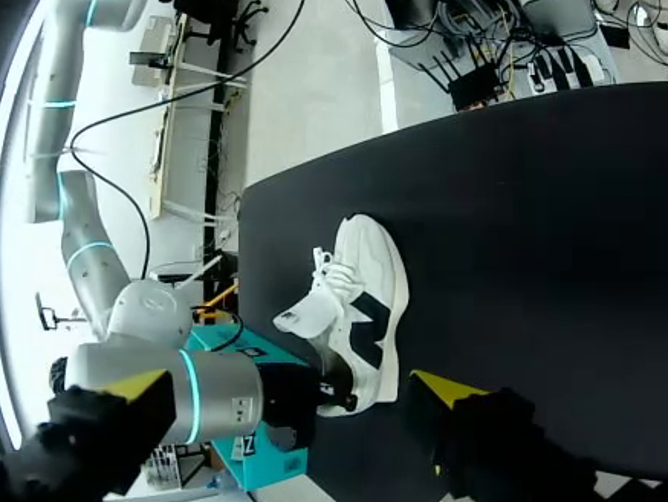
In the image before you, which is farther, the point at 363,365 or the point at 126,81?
the point at 126,81

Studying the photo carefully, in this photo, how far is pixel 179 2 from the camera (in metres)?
2.020

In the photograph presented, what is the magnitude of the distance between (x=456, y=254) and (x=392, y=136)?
0.205 m

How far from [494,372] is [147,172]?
346.2 cm

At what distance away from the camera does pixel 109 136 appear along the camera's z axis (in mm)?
2595

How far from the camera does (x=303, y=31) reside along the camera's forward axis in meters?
2.051

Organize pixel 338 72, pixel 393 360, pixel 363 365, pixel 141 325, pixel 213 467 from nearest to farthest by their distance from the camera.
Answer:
pixel 141 325
pixel 363 365
pixel 393 360
pixel 338 72
pixel 213 467

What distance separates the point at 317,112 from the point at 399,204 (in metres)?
1.698

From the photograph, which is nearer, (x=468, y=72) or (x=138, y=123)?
(x=468, y=72)

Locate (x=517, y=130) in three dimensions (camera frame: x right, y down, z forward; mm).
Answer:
(218, -139, 314)

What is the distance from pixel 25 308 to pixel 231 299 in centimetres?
225.0

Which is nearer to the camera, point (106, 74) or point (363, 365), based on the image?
point (363, 365)

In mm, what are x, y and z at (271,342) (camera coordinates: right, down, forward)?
(-150, 222, 754)

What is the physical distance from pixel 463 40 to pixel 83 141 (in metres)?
3.384

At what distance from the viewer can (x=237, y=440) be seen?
70.8 cm

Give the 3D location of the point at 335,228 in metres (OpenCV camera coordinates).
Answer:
(0.003, -0.039, 0.574)

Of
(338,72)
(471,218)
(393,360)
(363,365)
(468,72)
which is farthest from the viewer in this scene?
(338,72)

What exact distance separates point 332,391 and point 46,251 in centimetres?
336.5

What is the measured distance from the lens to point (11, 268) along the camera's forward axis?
1.968 m

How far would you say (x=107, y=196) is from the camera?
8.625 ft

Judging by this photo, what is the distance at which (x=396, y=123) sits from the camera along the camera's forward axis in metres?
1.407

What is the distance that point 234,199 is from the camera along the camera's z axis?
116.36 inches

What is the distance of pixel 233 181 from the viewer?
2988 mm
